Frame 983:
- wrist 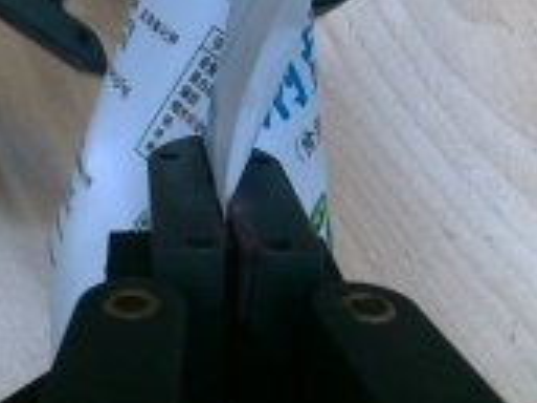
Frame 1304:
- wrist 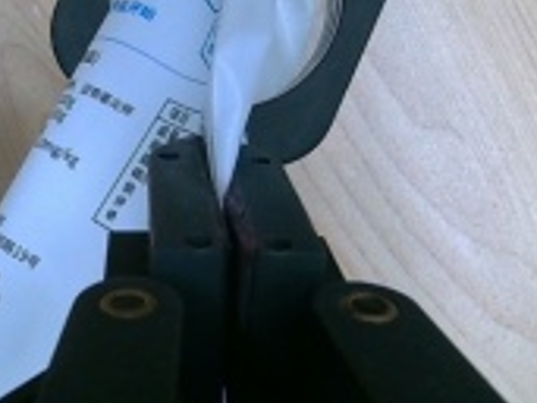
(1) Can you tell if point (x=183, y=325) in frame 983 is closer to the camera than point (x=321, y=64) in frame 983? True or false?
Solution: True
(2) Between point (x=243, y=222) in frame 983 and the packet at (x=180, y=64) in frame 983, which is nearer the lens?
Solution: point (x=243, y=222) in frame 983
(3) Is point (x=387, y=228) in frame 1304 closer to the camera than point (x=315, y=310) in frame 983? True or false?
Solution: False
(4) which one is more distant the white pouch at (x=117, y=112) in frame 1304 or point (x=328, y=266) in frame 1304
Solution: white pouch at (x=117, y=112) in frame 1304
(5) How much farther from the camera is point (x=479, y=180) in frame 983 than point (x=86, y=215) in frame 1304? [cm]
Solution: 13.2
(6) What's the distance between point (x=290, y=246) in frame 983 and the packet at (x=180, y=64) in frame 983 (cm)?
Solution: 4.3
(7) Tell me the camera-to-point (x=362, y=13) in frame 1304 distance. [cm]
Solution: 17.0
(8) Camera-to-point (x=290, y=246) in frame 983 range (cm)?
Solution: 8.2
